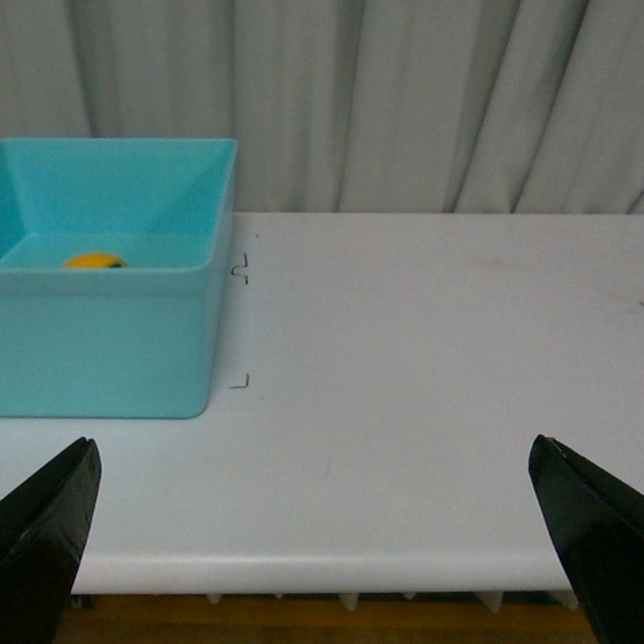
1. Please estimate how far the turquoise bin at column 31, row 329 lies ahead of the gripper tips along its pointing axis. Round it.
I'd say 18 centimetres.
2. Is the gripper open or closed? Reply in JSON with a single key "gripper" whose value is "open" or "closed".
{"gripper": "open"}
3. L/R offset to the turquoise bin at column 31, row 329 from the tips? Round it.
Roughly 14 centimetres to the left for the turquoise bin at column 31, row 329.
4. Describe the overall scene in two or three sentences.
A turquoise plastic bin sits on the left side of a white table, with a rounded yellow-orange object partly visible inside it. The rest of the tabletop is mostly bare apart from a few small dark marks, and a grey curtain hangs behind it. Two dark gripper fingers reach in from the lower left and lower right.
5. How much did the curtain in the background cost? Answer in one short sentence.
The photo can't tell me what the curtain cost.
